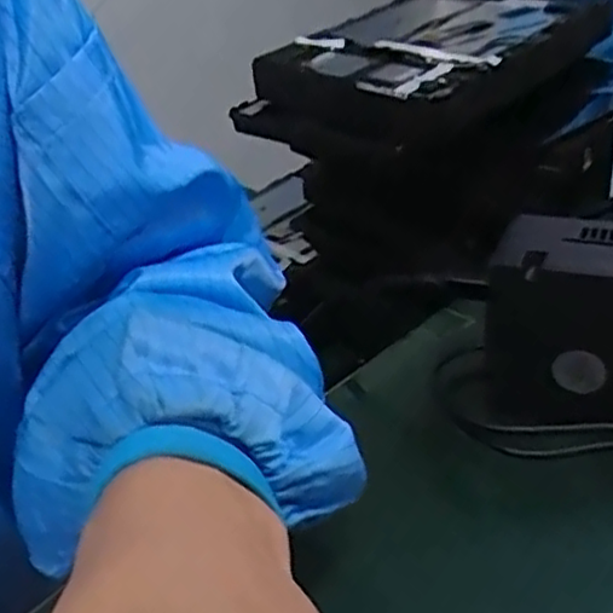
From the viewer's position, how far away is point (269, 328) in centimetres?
25.1

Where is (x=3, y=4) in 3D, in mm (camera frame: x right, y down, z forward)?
(-99, -98, 259)

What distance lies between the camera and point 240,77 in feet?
4.976

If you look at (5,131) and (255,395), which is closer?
(255,395)

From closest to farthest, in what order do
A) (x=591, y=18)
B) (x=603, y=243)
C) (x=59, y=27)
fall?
(x=59, y=27), (x=603, y=243), (x=591, y=18)

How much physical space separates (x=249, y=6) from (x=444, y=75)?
3.487 feet

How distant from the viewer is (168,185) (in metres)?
0.294

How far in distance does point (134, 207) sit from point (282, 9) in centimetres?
121.6

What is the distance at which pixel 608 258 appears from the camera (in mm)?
287

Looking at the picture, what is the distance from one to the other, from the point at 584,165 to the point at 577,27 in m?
0.126

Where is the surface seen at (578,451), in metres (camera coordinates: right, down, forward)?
(0.098, 0.052, 0.277)

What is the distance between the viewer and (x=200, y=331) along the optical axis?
0.237 meters

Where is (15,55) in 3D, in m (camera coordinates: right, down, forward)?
(-0.096, -0.083, 0.262)

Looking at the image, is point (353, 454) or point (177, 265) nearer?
point (353, 454)

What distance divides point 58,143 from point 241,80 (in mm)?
1313

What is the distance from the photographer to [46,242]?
0.279 metres

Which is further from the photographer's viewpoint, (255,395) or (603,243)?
(603,243)

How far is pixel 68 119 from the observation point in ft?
0.874

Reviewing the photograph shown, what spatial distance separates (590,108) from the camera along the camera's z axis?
56.4cm

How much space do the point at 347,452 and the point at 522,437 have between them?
74 mm

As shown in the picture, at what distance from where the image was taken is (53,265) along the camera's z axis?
11.11 inches

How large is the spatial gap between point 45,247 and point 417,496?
169 millimetres

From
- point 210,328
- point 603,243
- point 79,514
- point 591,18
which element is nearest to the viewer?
point 79,514
